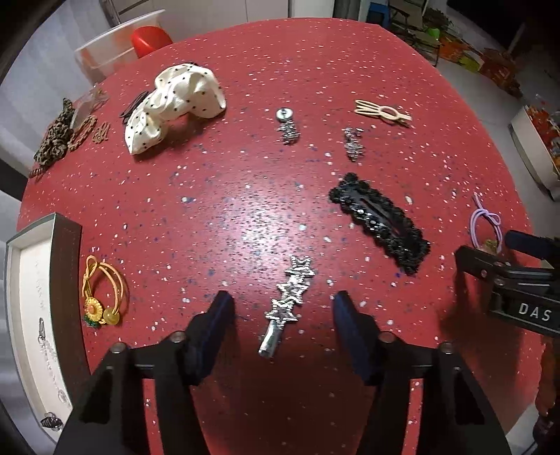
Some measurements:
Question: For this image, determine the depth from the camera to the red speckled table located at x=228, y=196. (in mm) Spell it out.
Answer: one hundred forty-two millimetres

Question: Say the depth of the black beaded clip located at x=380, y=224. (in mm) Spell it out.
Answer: one hundred twenty-eight millimetres

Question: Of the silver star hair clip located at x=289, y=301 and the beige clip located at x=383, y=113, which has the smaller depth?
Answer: the silver star hair clip

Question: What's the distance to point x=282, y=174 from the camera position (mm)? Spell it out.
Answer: one hundred forty-five millimetres

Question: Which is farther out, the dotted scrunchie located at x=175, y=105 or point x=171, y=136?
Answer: point x=171, y=136

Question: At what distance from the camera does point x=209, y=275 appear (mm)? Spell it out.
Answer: one hundred twenty-eight millimetres

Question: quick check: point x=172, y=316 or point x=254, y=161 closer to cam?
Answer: point x=172, y=316

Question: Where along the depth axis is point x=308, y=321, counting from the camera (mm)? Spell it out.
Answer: one hundred twenty-one millimetres

